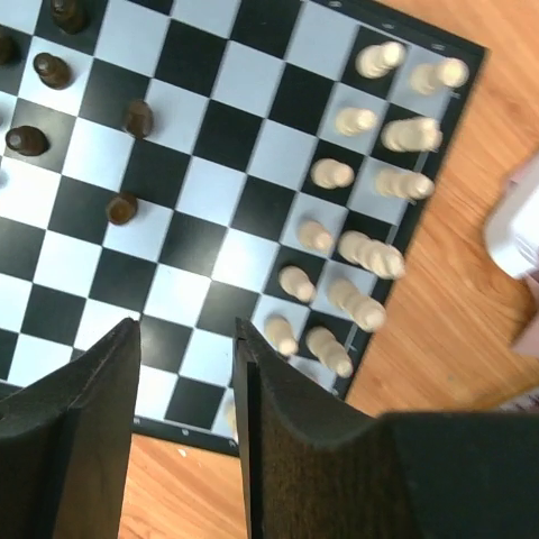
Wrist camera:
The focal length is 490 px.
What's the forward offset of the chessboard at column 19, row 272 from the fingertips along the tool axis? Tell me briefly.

Something like 9.0 cm.

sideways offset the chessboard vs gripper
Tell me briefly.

About 9.8 cm left, I think.

